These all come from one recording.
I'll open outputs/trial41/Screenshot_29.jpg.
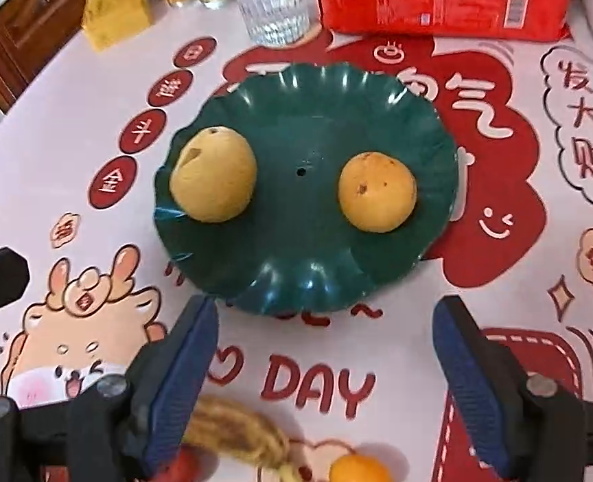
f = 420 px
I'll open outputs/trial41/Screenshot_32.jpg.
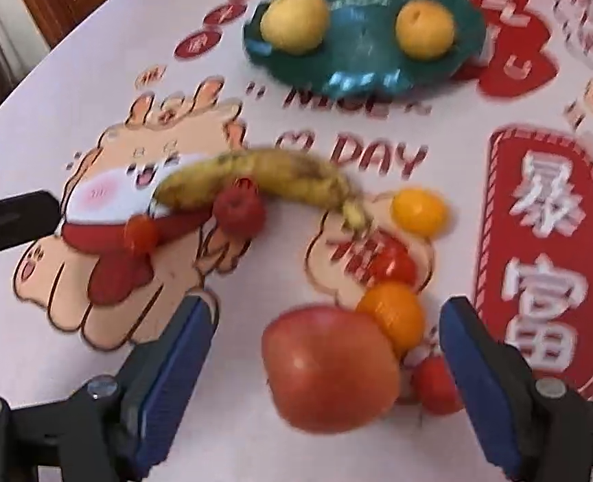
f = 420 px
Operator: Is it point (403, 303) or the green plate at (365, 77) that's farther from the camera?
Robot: green plate at (365, 77)
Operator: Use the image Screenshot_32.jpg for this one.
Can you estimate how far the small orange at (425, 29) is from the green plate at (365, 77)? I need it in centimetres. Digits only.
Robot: 6.7
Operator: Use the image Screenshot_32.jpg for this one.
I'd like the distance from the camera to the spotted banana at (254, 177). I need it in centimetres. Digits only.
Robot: 27.5
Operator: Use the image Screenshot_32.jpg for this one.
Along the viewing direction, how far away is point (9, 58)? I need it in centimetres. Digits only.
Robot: 122.2
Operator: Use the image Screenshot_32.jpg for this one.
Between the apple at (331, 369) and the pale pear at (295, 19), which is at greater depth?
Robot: pale pear
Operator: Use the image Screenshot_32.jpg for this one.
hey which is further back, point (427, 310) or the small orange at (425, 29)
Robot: small orange at (425, 29)
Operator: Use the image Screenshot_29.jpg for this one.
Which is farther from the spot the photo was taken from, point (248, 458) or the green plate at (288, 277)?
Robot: green plate at (288, 277)
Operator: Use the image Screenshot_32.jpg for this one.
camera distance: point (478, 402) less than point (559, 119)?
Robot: Yes.
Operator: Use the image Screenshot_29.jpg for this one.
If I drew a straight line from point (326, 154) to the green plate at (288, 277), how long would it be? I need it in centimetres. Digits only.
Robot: 11.2
